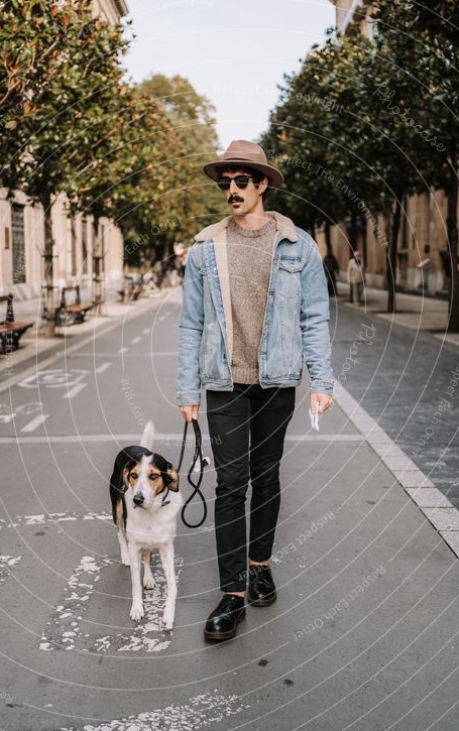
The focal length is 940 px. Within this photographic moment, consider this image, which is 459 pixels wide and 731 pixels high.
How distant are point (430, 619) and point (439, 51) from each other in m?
16.8

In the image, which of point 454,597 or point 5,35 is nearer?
point 454,597

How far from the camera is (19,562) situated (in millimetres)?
5410

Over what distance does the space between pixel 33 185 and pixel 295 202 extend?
86.1 ft

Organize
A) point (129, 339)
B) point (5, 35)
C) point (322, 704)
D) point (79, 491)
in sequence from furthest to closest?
point (129, 339), point (5, 35), point (79, 491), point (322, 704)

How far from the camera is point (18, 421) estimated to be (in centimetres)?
1019

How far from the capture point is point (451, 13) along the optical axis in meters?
12.6

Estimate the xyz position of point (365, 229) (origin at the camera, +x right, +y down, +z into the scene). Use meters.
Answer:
(7.43, -7.43, 51.66)

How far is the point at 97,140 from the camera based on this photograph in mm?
18208

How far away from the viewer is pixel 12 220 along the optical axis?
3502 centimetres

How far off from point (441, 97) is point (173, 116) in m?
38.7

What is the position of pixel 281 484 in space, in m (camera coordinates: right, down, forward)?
(0.40, 0.91, 7.26)

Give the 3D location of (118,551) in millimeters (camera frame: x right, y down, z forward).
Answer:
(-657, 1099, 5582)

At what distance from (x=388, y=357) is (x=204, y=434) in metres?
7.87

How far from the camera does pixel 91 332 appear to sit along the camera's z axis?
23.2m

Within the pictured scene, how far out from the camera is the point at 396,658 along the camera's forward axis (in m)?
4.05

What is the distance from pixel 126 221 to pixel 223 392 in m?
34.9

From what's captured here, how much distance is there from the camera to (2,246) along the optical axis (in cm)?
3293

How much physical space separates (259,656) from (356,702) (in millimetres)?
573

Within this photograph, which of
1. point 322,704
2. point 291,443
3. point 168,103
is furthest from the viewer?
point 168,103

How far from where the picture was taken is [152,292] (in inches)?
2042

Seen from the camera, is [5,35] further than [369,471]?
Yes
